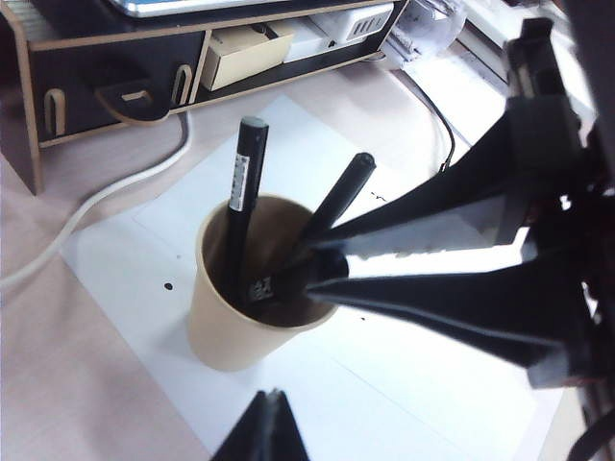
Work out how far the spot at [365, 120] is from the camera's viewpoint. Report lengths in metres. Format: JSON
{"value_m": 0.465}
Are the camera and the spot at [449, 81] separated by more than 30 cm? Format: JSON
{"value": true}
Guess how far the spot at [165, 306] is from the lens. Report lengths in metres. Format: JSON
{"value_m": 0.268}
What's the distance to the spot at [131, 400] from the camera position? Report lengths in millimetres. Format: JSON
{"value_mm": 233}
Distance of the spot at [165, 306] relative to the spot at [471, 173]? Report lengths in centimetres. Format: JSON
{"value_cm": 20.1}
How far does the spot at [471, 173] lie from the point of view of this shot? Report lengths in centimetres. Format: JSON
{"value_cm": 14.3}
